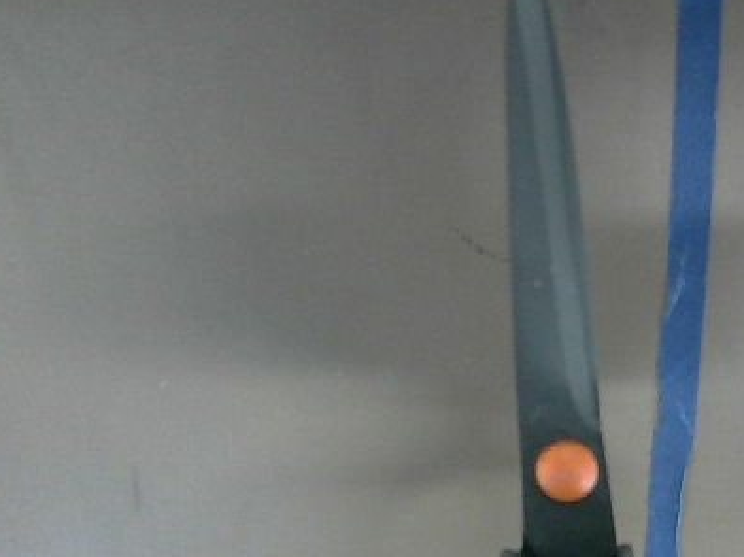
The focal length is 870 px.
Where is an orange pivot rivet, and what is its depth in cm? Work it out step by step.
Position in the image: (567, 465)
Endpoints: (535, 471), (597, 471)
Apparent size = 597 − 535 = 62 px
Actual size ≈ 1.0 cm
Distance = focal length × actual size ÷ apparent size = 870 × 1.0 ÷ 62 = 14.0 cm
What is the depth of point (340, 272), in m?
0.227
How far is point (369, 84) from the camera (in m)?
0.210
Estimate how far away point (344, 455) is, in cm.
24.5
